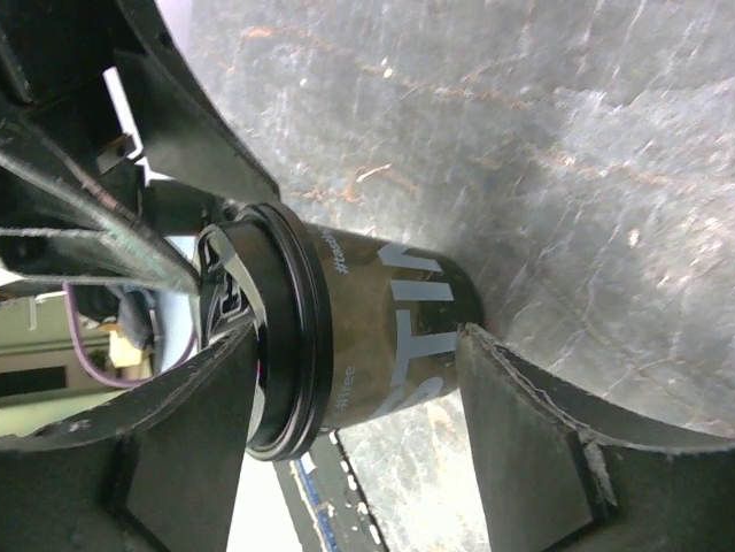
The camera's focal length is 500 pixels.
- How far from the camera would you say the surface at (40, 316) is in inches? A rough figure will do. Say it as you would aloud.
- one hundred seventy-eight inches
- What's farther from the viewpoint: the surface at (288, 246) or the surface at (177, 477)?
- the surface at (288, 246)
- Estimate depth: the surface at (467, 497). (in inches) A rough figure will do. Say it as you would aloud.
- nine inches
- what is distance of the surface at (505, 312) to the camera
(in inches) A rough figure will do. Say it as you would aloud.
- eight inches
